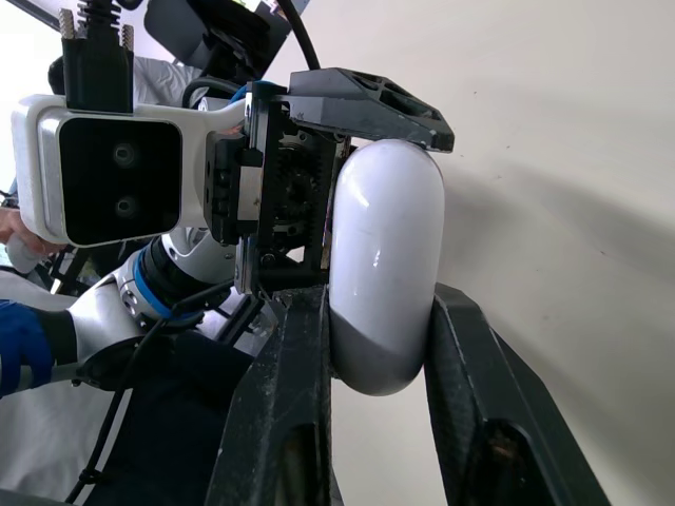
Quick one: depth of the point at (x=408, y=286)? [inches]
~2.9 inches
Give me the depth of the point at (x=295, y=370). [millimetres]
~64 millimetres
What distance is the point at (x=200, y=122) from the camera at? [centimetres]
~15.2 centimetres
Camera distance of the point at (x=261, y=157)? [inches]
~5.5 inches
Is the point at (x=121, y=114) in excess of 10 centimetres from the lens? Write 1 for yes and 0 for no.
1
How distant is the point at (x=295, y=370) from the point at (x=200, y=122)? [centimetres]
~11.8 centimetres
